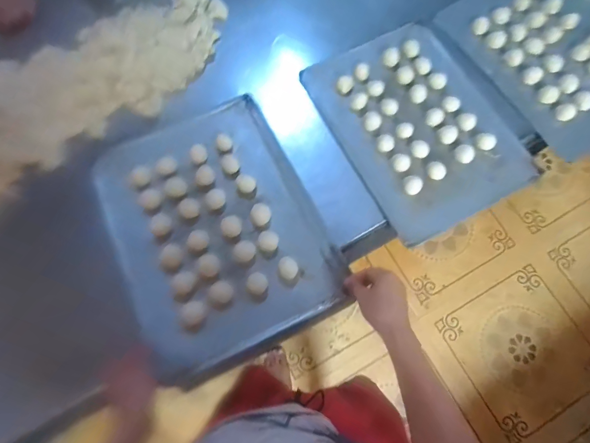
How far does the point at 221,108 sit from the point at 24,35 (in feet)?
2.329

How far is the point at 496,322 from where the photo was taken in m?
1.435

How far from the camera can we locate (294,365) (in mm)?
1394

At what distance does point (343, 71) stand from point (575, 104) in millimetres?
499

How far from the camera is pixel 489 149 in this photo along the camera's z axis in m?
0.715

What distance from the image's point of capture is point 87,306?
0.818 meters

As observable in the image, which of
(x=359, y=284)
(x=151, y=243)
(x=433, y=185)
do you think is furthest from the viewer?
(x=433, y=185)

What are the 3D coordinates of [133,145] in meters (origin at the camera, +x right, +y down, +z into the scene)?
(-0.315, -0.148, 0.680)

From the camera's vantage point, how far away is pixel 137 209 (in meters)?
0.636

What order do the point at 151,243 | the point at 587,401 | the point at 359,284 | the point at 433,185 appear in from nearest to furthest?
1. the point at 359,284
2. the point at 151,243
3. the point at 433,185
4. the point at 587,401

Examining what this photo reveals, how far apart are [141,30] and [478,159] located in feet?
2.434

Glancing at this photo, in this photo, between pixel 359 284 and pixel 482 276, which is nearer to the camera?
pixel 359 284

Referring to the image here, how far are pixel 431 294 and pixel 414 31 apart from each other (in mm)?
1032

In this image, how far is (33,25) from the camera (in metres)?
0.957

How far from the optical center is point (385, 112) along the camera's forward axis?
73.8 centimetres

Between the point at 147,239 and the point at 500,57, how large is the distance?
0.841 metres

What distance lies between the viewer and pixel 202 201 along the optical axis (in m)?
0.635

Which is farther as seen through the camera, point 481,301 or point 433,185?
point 481,301

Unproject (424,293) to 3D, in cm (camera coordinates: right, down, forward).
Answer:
(54.1, 30.1, 145.7)

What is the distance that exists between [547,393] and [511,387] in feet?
0.394

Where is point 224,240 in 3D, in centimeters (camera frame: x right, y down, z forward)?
(-12.4, 3.4, 61.1)

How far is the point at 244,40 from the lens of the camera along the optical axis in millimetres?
810

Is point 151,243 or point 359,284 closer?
point 359,284
